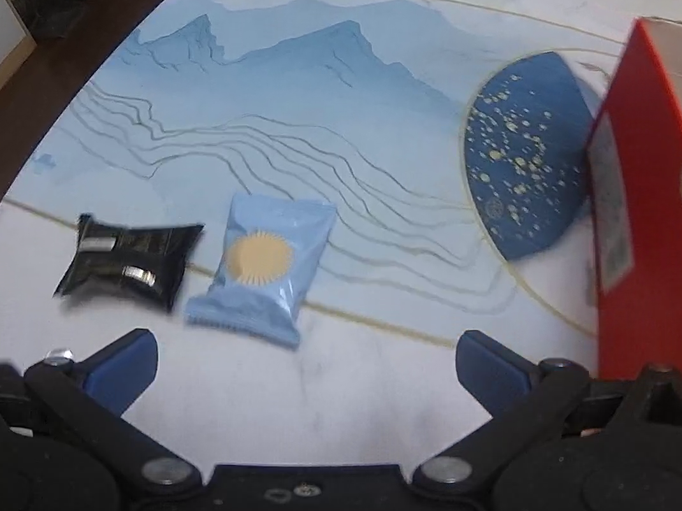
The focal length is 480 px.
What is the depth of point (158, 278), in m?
0.24
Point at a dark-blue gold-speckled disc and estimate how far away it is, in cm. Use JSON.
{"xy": [525, 156], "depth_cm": 28.0}
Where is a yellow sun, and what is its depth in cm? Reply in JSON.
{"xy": [261, 268], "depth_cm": 23.8}
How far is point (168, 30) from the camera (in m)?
0.40
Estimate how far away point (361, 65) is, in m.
0.34
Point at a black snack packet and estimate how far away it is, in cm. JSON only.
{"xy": [130, 265], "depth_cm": 24.3}
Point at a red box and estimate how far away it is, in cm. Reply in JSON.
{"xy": [656, 236], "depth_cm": 16.7}
